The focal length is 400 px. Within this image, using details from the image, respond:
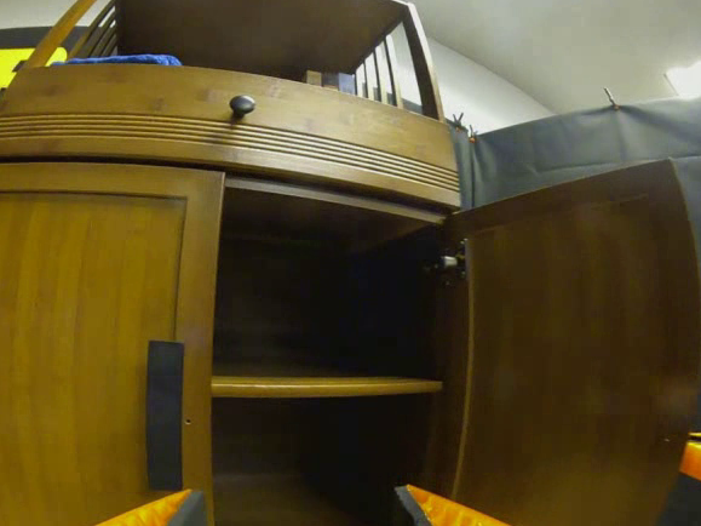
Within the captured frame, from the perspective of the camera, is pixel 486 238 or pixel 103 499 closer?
pixel 103 499

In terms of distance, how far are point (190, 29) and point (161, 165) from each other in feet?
2.03

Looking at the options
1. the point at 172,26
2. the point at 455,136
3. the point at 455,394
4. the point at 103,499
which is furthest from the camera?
the point at 455,136

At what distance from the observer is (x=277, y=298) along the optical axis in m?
0.72

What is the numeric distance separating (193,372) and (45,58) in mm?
500

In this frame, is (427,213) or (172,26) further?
(172,26)

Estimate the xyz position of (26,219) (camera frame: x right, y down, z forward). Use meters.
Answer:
(-0.288, -0.057, 0.259)

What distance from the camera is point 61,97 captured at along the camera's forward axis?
0.962 ft

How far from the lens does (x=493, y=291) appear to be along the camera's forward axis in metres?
0.42

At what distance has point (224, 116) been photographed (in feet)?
1.20

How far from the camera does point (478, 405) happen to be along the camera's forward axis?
0.40m

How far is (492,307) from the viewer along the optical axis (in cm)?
41.9

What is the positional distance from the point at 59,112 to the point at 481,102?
2.24 m

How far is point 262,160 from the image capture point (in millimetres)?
366

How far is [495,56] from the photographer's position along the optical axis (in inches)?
85.57

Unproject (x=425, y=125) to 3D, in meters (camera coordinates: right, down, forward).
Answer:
(0.104, -0.209, 0.484)

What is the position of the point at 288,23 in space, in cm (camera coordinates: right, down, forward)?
(-10.8, -60.6, 69.7)

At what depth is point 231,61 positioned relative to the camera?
0.80m

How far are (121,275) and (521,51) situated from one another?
2.77 meters

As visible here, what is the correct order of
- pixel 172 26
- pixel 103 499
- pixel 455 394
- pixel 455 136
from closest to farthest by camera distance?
pixel 103 499 < pixel 455 394 < pixel 172 26 < pixel 455 136

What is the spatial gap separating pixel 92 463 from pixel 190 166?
1.095 ft

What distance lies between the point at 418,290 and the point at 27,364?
488 mm

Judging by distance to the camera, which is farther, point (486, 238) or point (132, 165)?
point (486, 238)
